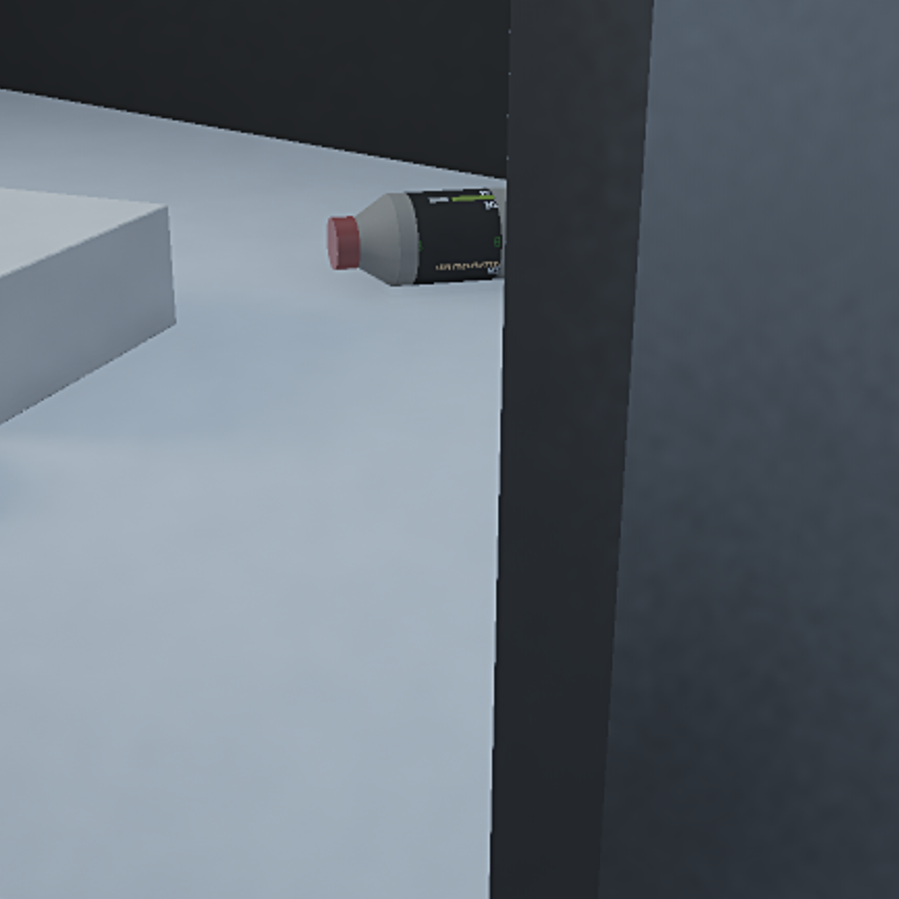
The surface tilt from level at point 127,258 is 90°.
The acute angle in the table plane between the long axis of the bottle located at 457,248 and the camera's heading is 73°.
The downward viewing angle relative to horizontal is 22°.
